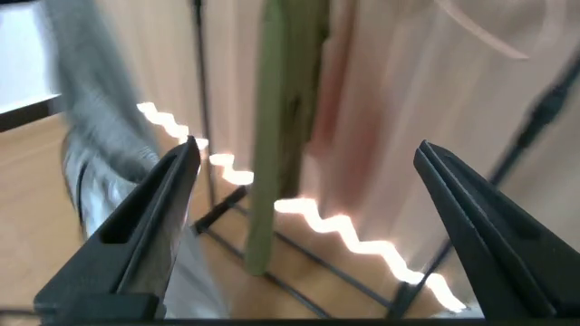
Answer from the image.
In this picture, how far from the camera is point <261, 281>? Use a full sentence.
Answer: The distance from the camera to point <261, 281> is 103.0 centimeters.
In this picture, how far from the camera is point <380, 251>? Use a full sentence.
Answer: The distance from the camera to point <380, 251> is 109.7 centimeters.
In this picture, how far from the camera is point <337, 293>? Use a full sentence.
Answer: The distance from the camera to point <337, 293> is 100.9 centimeters.
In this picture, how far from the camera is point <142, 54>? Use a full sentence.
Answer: The distance from the camera to point <142, 54> is 123.0 centimeters.
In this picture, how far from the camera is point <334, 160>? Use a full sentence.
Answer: The distance from the camera to point <334, 160> is 99.4 centimeters.
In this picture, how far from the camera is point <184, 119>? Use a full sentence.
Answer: The distance from the camera to point <184, 119> is 133.0 centimeters.
